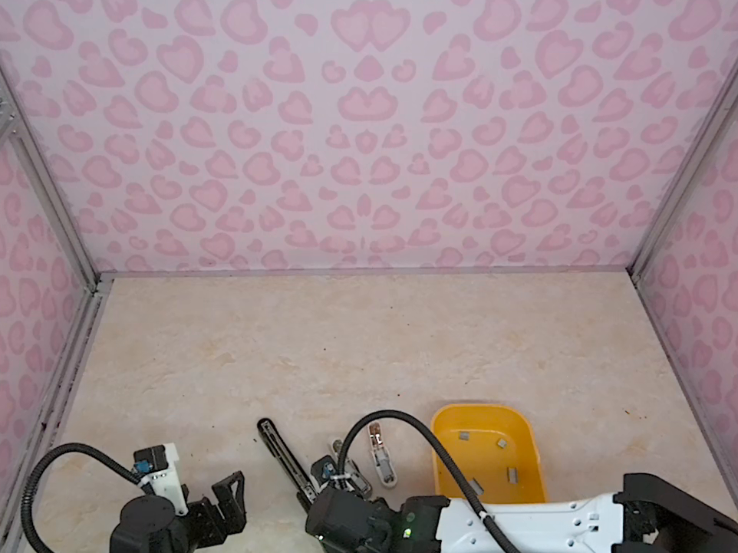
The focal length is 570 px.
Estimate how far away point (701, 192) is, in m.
1.069
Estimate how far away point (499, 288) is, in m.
1.218
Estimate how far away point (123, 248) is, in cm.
121.9
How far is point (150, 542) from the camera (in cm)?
59.5
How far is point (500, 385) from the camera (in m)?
1.062
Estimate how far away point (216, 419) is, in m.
1.012
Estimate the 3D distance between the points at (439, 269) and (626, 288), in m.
0.392
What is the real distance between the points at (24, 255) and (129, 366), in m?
0.271
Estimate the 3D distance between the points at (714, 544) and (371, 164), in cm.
80.7
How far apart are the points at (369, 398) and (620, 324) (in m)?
0.537
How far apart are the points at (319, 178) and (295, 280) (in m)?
0.234
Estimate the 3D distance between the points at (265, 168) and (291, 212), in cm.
10.8
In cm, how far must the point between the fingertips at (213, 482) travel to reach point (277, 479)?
14.9
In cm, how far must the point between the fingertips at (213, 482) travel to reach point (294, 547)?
16.8
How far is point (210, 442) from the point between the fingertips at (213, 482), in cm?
17.7
